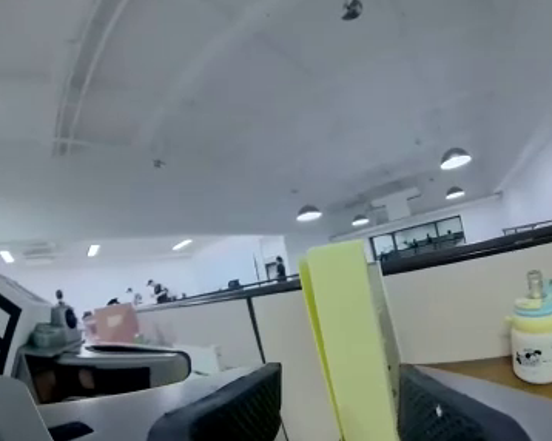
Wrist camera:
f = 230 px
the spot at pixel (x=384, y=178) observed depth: 530 cm
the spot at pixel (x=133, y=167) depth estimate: 360 cm
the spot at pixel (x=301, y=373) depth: 70 cm
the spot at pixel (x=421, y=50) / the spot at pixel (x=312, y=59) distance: 142 cm
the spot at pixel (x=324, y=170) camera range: 498 cm
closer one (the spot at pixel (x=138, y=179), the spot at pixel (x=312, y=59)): the spot at pixel (x=312, y=59)
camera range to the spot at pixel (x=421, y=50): 231 cm
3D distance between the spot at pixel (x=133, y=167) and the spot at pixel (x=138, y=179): 24 cm
